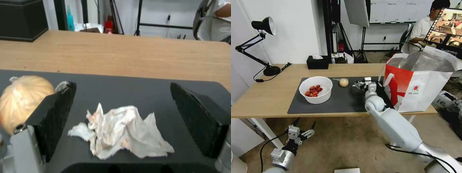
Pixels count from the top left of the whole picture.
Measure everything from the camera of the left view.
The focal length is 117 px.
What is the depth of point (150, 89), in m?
0.278
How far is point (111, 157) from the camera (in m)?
0.168
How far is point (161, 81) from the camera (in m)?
0.302
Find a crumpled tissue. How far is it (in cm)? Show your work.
Position in the image: (120, 132)
Opposite edges: (68, 132), (158, 129)
Size in pixels = √((158 - 68)² + (132 - 129)²) = 90 px
Physical size ≈ 14.2 cm
Distance from the camera = focal length · physical size / size in pixels = 117 · 14.2 / 90 = 18.5 cm
